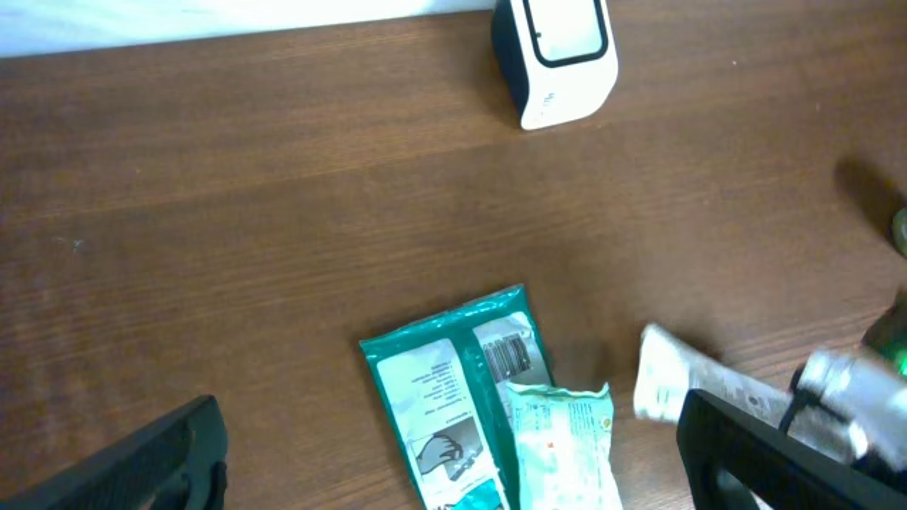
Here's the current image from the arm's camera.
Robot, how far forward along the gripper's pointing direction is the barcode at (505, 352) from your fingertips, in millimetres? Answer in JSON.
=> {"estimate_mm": 225}
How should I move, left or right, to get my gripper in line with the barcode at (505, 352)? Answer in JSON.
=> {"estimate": "right"}
